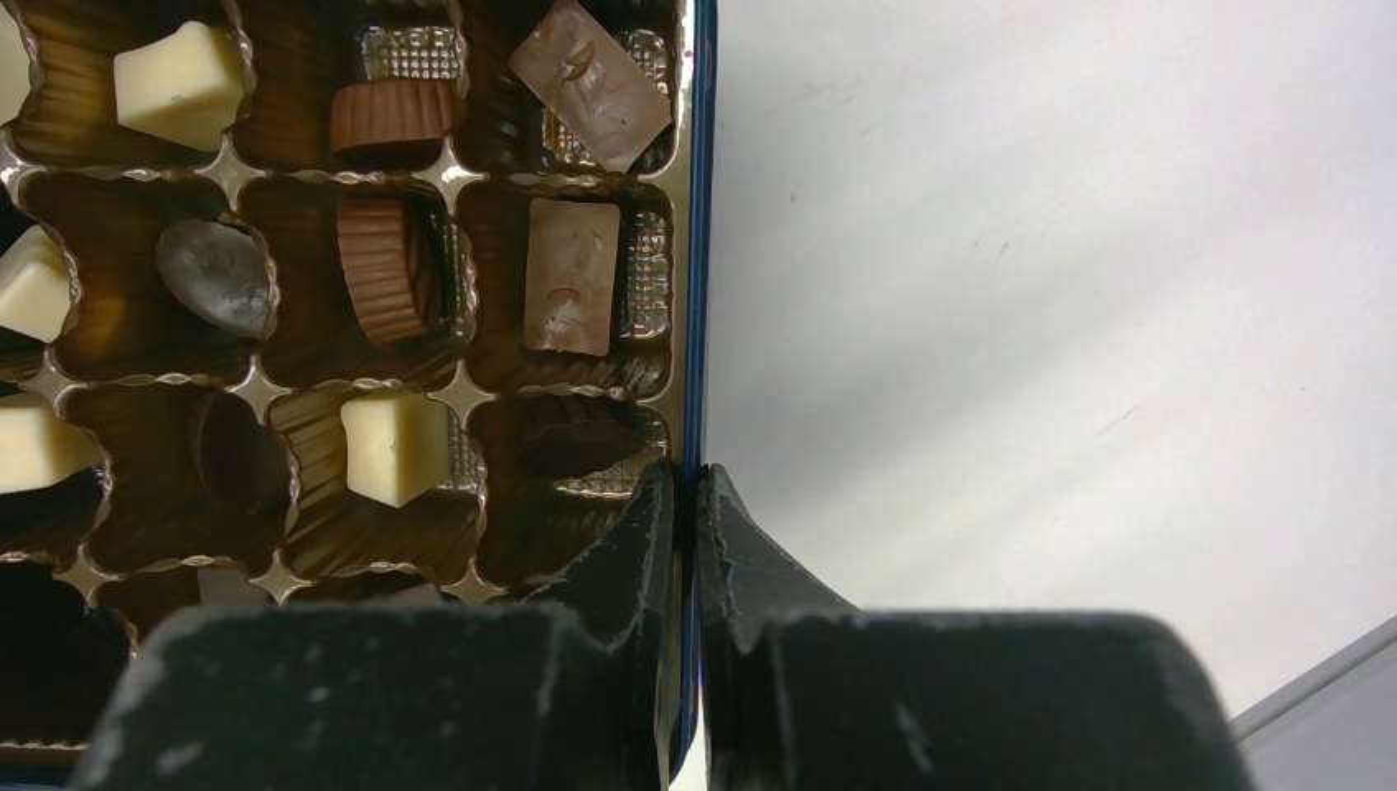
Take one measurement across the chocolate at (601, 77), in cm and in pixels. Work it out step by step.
Real size ~ 2.2 cm
Opposite edges: (559, 117), (627, 53)
Apparent size = sqrt((627 - 559)**2 + (117 - 53)**2) = 93 px
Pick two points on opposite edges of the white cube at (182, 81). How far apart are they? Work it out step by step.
Real size ~ 2.7 cm
Opposite edges: (116, 60), (240, 100)
Apparent size = sqrt((240 - 116)**2 + (100 - 60)**2) = 130 px
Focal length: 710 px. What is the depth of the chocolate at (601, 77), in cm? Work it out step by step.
Depth = focal length * real size / apparent size = 710 * 2.2 / 93 = 16.8 cm
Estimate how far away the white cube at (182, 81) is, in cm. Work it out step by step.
Depth = focal length * real size / apparent size = 710 * 2.7 / 130 = 14.7 cm
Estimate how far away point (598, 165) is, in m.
0.179
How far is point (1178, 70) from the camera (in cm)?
25.4
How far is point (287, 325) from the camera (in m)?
0.169
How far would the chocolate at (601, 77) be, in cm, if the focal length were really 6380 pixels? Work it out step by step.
Depth = focal length * real size / apparent size = 6380 * 2.2 / 93 = 150.9 cm
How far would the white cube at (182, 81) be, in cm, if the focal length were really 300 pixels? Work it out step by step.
Depth = focal length * real size / apparent size = 300 * 2.7 / 130 = 6.2 cm
